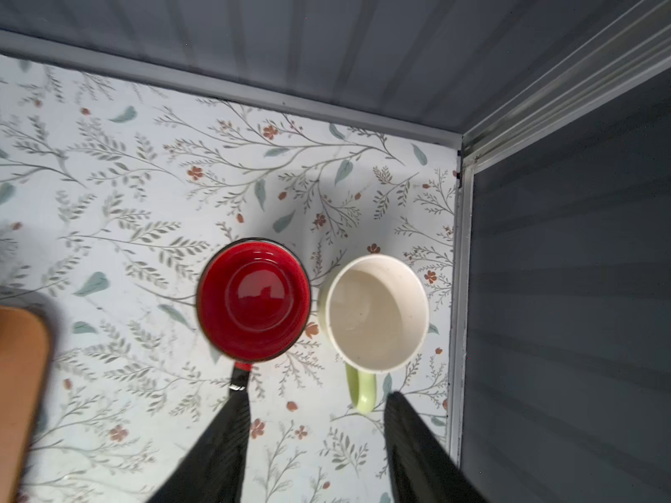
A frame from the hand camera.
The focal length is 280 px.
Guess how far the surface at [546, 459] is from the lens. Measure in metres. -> That's 0.267 m.
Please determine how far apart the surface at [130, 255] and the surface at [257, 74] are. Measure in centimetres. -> Roughly 23.1 cm in a straight line.
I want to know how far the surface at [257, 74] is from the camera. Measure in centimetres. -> Around 31.6 cm.
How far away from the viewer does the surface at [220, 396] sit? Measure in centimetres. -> 27.9 cm, roughly.
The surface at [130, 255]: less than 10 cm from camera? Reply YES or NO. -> NO
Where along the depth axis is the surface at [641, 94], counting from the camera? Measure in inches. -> The surface at [641, 94] sits about 9.2 in away.
